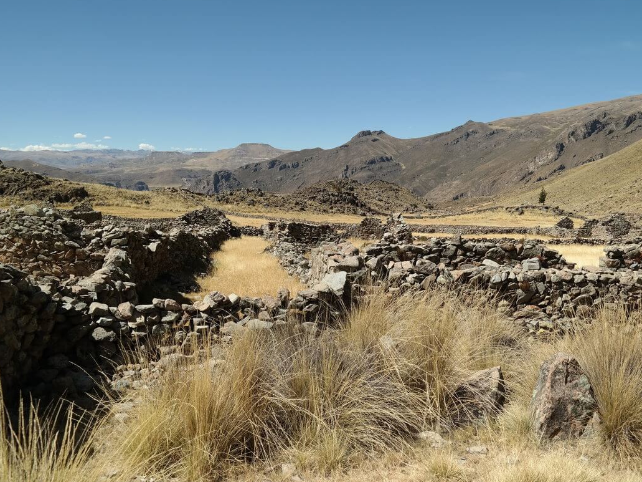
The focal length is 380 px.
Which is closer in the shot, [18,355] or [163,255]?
[18,355]

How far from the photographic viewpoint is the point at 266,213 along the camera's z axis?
5881cm

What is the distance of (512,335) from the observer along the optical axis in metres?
5.56

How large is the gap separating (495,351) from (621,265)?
8828mm

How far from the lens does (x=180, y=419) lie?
10.5ft

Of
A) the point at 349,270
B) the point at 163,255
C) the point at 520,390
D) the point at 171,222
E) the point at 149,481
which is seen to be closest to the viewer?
the point at 149,481

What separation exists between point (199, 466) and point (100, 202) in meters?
58.6

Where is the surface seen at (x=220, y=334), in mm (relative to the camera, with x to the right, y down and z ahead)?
(-1355, 1260, 5184)

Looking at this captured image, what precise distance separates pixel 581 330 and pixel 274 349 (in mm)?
4132

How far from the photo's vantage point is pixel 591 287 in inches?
281

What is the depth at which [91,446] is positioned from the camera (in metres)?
3.42

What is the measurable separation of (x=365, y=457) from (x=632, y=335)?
333 centimetres

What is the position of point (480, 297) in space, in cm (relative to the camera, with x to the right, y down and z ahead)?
(299, 105, 715)

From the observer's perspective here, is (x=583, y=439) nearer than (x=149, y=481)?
No

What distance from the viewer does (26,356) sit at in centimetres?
455

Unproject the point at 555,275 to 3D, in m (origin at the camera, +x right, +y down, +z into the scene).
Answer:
(4.54, 0.67, 7.35)

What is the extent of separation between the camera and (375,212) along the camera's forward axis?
74230 mm

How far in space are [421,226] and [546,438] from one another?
119 feet

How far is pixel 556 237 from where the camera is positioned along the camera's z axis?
30.7 meters

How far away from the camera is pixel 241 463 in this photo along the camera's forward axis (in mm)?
3215

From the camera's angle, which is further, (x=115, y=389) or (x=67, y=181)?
(x=67, y=181)

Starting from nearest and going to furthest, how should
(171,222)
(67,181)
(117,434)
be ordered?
(117,434) → (171,222) → (67,181)

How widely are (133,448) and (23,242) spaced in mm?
8557
